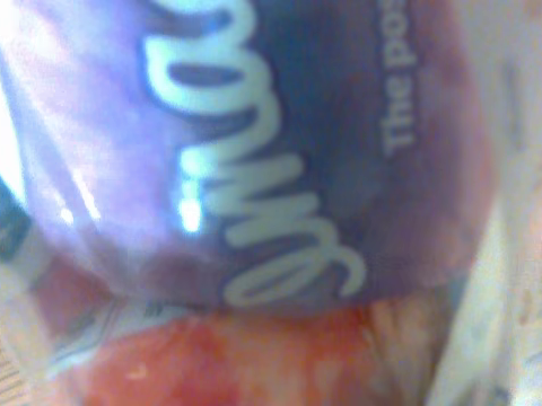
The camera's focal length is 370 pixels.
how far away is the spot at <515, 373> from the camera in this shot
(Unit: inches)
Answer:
5 inches.
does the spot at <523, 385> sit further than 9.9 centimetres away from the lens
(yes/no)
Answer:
Yes.
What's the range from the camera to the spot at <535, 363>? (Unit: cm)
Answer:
12 centimetres.
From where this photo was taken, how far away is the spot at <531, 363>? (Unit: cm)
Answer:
12 centimetres.
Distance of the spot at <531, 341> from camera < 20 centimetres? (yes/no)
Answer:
Yes.
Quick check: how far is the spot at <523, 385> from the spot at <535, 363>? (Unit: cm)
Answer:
1 centimetre.
